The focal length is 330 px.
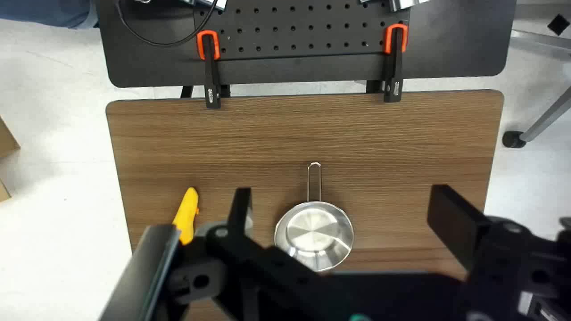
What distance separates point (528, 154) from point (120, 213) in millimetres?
1637

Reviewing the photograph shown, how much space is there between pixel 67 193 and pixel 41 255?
0.341 m

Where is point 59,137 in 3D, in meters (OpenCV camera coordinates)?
(-0.859, -0.092, 1.241)

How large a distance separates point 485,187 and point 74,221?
4.825 ft

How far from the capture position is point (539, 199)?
1.330 meters

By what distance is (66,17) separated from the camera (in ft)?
2.755

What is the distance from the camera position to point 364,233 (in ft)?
1.917

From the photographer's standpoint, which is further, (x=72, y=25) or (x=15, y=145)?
(x=15, y=145)

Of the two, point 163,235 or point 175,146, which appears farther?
point 175,146

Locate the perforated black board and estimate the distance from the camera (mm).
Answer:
(286, 35), 467 mm

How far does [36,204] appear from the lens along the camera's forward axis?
4.369 ft

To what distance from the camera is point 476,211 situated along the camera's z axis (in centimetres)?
13.3

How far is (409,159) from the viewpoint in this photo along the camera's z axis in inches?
21.15

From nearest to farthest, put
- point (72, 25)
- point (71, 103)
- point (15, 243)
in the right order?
point (72, 25), point (71, 103), point (15, 243)

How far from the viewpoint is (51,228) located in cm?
136.6

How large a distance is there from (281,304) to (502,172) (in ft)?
4.849

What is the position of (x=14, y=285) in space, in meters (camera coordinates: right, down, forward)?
(-1.211, 0.551, 1.458)

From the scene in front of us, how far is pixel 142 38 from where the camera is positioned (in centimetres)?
46.5
